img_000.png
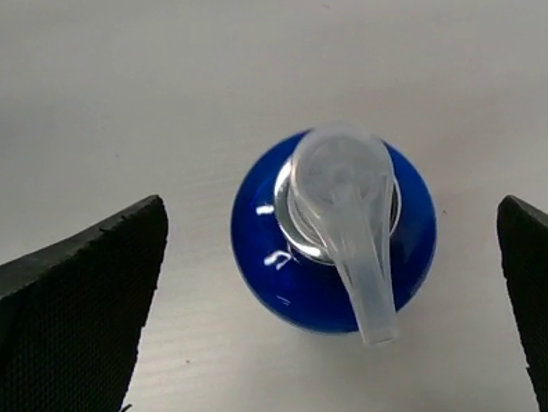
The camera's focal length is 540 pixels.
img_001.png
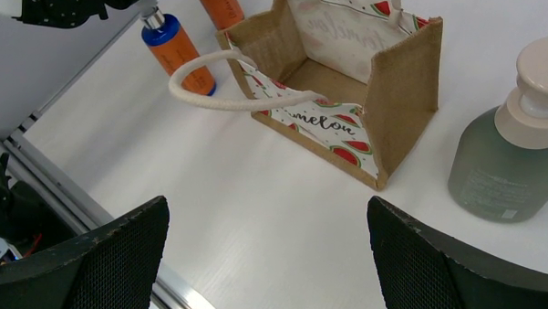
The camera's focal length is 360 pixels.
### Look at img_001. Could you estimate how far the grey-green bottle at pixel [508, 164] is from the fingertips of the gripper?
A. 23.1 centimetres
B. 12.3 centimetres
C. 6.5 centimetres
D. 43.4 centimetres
A

